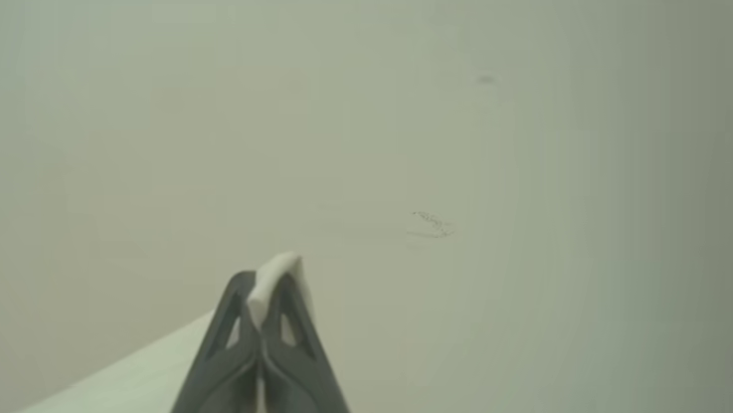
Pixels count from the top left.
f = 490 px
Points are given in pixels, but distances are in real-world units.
how far the point at (415, 203) from the point at (462, 199)
1.3 in
Depth to the point at (69, 61), please.
13.2 in
is the camera less than 7.1 in away from the point at (603, 308)
True or false?
False
Camera distance of the point at (402, 148)?
13.3 in
Judging from the image, how far is the point at (69, 61) from the point at (433, 3)?
10.4 in
Estimate the distance between the camera and the point at (415, 203).
12.9 in
